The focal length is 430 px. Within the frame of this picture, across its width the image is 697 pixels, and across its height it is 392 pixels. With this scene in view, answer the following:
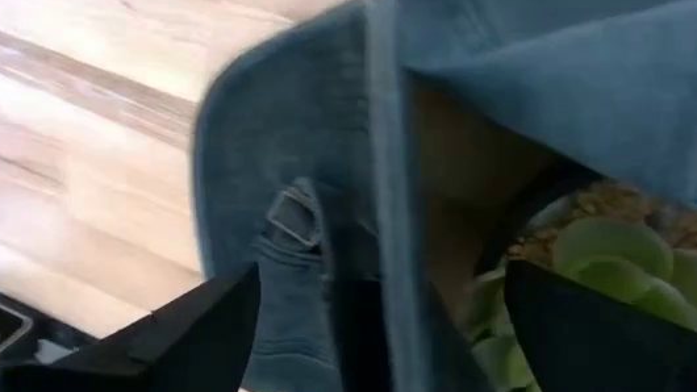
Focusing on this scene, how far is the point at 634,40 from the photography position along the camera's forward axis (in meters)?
0.07

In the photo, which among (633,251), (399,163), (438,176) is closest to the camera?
(399,163)

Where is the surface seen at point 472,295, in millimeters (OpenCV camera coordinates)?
(37, 30, 127)

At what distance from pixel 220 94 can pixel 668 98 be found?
16.0 centimetres

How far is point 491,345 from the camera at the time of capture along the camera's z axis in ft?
0.39

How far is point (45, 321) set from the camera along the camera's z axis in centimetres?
27.5

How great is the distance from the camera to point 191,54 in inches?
7.31

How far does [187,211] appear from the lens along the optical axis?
222 millimetres

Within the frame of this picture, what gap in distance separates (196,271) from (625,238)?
0.21 meters

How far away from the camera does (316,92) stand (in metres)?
0.17

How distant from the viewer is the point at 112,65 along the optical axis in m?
0.20

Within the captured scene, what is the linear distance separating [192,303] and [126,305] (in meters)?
0.23

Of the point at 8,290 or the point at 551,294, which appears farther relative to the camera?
the point at 8,290

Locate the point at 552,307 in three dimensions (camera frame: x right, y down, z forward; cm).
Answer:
(4.1, 2.2, 8.4)

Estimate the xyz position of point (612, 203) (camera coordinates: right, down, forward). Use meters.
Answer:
(0.071, 0.002, 0.114)

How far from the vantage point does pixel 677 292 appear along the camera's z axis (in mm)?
101

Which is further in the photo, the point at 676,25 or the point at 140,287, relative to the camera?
the point at 140,287

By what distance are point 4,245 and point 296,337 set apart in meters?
0.22

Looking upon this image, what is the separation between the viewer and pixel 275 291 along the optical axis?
20.4 cm

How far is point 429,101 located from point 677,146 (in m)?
0.10

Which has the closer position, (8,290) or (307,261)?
(307,261)

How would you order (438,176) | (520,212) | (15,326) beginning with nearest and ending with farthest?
(520,212), (438,176), (15,326)
